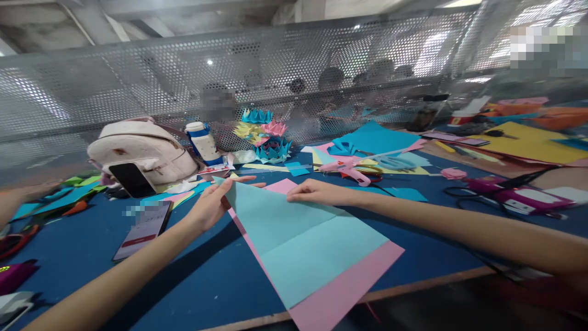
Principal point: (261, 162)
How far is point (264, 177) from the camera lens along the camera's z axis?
1.538 feet

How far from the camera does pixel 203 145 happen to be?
20.24 inches

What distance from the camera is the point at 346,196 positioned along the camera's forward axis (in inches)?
9.74

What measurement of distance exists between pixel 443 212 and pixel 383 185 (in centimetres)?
18.4

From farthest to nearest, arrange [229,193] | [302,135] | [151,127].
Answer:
[302,135], [151,127], [229,193]

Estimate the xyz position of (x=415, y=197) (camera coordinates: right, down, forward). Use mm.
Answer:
(346, 104, 321)

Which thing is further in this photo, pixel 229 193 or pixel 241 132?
pixel 241 132

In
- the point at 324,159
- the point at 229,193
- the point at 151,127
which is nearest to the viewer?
the point at 229,193

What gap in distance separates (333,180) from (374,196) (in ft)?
0.617

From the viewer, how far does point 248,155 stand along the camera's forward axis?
573 millimetres

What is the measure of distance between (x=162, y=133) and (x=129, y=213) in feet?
1.084

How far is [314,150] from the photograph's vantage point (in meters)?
0.586

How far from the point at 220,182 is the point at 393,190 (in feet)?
1.350

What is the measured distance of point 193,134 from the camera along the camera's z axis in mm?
495

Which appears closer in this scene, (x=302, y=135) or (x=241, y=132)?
(x=241, y=132)

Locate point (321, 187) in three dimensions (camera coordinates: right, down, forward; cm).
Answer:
(11.2, 6.1, 26.8)

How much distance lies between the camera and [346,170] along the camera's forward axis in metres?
0.376

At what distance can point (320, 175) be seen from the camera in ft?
1.449

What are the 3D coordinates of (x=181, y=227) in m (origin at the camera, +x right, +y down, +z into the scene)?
(-0.123, 0.129, 0.217)

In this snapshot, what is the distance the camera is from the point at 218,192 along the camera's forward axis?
25.0 cm

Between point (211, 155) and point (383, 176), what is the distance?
1.831 ft

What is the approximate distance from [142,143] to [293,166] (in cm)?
47.2
